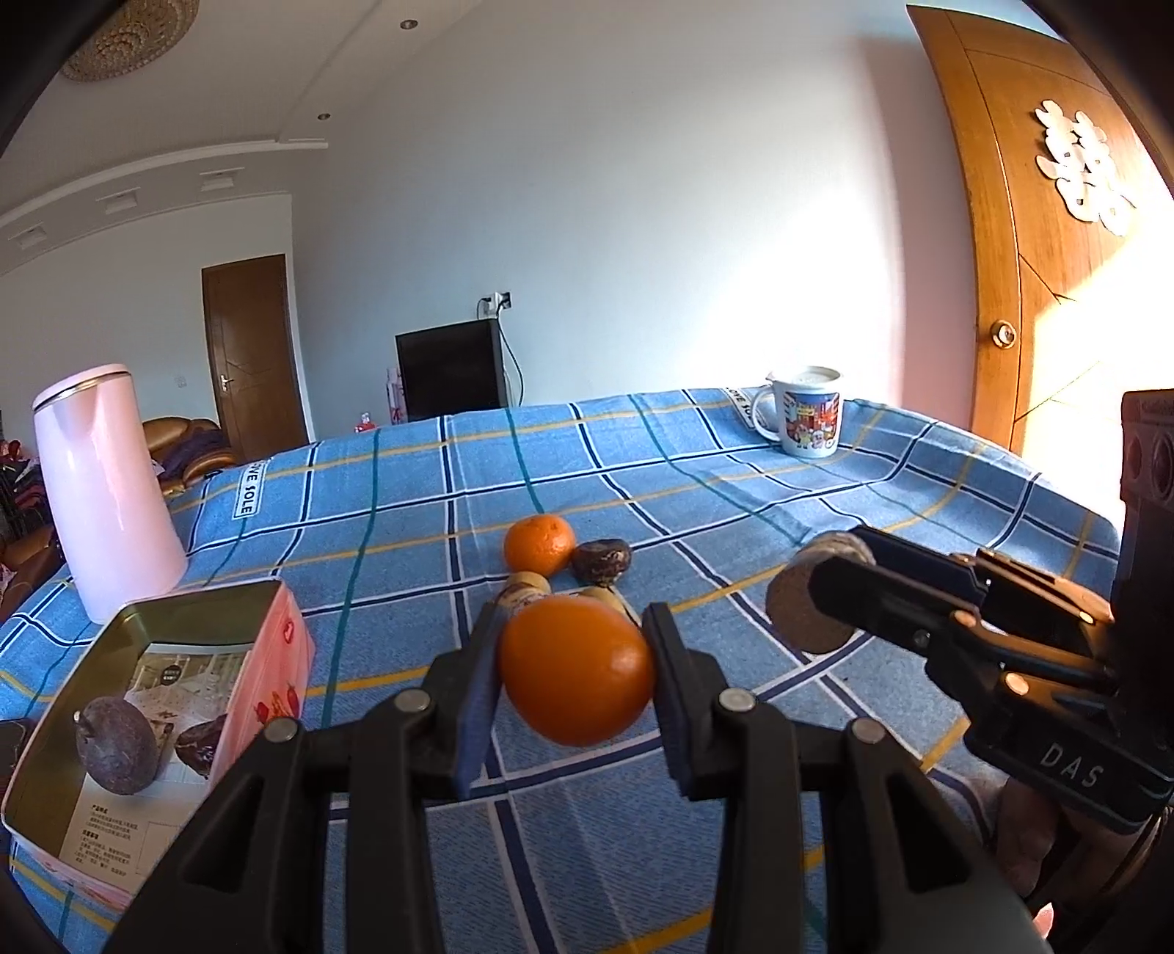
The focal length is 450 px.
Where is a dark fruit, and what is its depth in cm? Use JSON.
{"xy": [596, 561], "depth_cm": 26.8}
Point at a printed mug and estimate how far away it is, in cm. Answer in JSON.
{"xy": [808, 402], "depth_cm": 44.6}
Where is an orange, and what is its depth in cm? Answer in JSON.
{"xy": [577, 671], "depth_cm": 9.1}
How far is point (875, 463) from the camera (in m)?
0.426
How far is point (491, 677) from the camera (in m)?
0.093
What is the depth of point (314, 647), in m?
0.223
